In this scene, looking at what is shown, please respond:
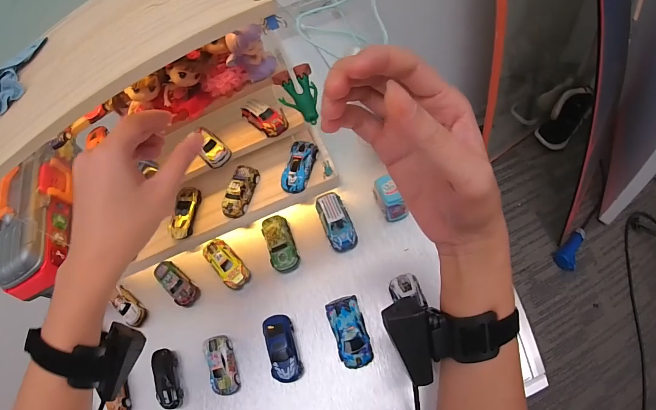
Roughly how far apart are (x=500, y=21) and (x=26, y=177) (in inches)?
37.02

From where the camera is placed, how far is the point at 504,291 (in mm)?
245

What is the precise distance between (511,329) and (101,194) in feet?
1.044

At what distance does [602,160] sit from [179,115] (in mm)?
1401

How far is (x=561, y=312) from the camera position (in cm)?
96.5

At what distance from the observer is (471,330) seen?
0.245 metres

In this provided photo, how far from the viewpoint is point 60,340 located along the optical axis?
0.205 meters

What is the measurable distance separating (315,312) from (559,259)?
984 mm

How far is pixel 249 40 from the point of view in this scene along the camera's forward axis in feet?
1.175

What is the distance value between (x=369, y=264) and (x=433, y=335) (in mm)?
134

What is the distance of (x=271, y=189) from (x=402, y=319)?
233mm

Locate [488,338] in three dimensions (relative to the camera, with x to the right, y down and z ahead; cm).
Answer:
(12.0, 9.1, 24.2)

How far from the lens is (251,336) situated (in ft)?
1.228

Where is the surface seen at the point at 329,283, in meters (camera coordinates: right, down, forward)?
(0.003, 0.082, 0.389)

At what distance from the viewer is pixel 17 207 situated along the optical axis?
1.214 feet

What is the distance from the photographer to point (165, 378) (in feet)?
1.147

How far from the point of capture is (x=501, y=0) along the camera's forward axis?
65.2 centimetres

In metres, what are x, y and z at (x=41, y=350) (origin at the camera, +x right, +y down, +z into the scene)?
(-0.213, 0.106, 0.205)
